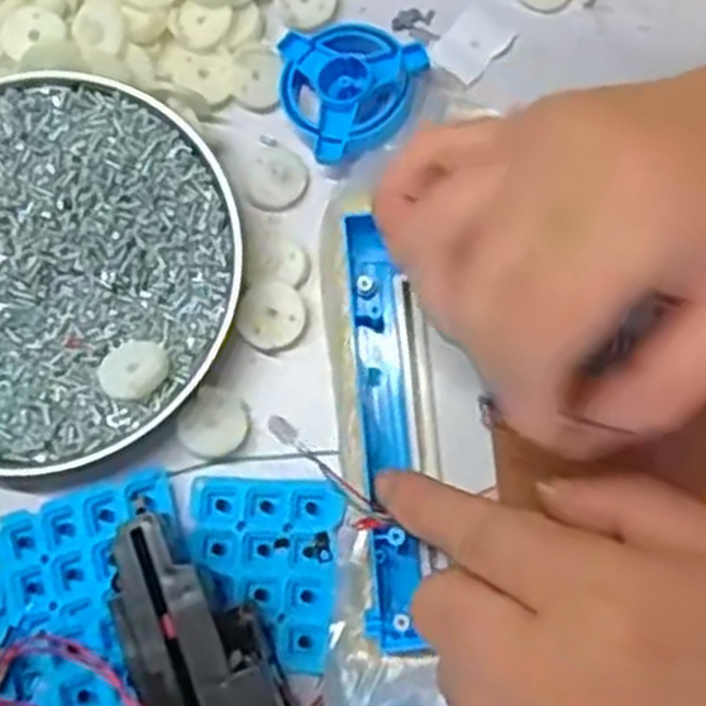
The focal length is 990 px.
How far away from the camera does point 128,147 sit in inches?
13.52

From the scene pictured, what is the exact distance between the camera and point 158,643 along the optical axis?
0.293 m

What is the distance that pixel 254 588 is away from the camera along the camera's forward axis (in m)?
0.330

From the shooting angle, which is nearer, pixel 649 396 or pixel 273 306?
pixel 649 396

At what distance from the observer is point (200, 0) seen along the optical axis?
0.362 m

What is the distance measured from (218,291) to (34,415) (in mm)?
73

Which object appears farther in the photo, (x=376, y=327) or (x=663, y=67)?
(x=663, y=67)

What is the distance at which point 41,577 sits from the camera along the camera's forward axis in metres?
0.335

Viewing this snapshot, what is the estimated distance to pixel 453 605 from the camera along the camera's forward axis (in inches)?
10.39

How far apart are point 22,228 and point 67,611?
130mm

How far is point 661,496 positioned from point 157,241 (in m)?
0.189

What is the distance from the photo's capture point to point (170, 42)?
364 millimetres

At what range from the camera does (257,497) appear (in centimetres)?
33.7

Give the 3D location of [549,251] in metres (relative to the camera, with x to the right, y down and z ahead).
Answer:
(0.046, -0.024, 0.229)

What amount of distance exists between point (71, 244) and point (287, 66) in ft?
0.333

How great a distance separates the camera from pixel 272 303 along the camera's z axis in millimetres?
348

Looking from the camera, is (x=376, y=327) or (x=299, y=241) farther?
(x=299, y=241)

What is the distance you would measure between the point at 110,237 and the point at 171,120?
0.046 m

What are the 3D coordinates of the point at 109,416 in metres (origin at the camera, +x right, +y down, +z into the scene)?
(-0.081, 0.021, 0.335)

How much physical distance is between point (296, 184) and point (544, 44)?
0.359 ft

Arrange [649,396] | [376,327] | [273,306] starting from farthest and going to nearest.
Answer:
1. [273,306]
2. [376,327]
3. [649,396]

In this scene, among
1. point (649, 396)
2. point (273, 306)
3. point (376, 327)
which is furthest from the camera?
point (273, 306)

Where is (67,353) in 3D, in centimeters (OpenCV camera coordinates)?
(-9.8, 0.0, 34.4)
